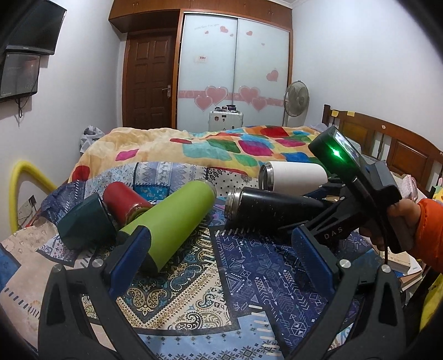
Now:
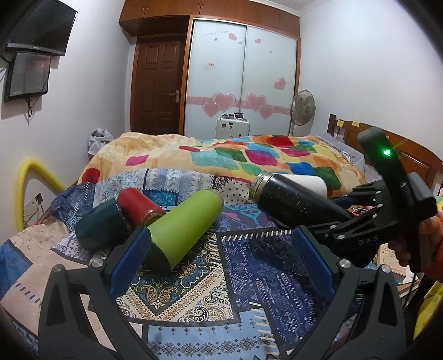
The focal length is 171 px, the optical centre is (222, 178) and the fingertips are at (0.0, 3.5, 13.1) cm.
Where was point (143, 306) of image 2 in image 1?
[130, 312]
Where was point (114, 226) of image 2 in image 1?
[98, 224]
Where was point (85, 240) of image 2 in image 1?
[69, 240]
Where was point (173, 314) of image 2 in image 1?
[162, 321]
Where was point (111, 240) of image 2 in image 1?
[96, 239]
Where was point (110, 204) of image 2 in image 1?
[93, 200]
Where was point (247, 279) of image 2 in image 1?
[245, 278]
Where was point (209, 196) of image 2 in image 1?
[200, 187]
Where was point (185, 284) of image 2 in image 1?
[176, 286]
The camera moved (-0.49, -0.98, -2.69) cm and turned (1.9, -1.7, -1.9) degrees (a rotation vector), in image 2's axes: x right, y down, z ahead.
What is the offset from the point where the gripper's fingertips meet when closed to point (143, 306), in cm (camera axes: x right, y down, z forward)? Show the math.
In image 1: (130, 312)
Lens distortion: too large to triangulate
Estimated depth ≈ 14.2 cm
Right of the camera ≈ -9.3 cm
Down from the camera ≈ 15.2 cm
Offset = (right, down, depth) − fingertips = (-9.3, 15.2, 14.2) − (0.0, 3.5, 13.1) = (-9.3, 11.7, 1.1) cm
Between the fingers? no
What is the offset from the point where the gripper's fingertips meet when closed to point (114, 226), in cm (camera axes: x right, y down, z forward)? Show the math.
In image 1: (98, 224)
Lens distortion: too large to triangulate
Estimated depth ≈ 20.7 cm
Right of the camera ≈ -15.8 cm
Down from the camera ≈ 7.1 cm
Offset = (right, down, depth) − fingertips = (-15.8, 7.1, 20.7) − (0.0, 3.5, 13.1) = (-15.8, 3.6, 7.6) cm
Between the fingers? no
